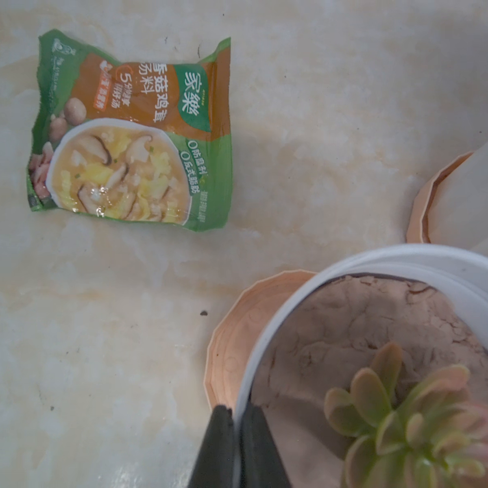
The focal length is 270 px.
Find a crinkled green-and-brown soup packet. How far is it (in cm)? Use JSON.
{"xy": [131, 156], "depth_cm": 19.5}
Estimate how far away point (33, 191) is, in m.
0.190
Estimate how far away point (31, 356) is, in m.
0.187
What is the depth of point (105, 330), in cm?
19.4
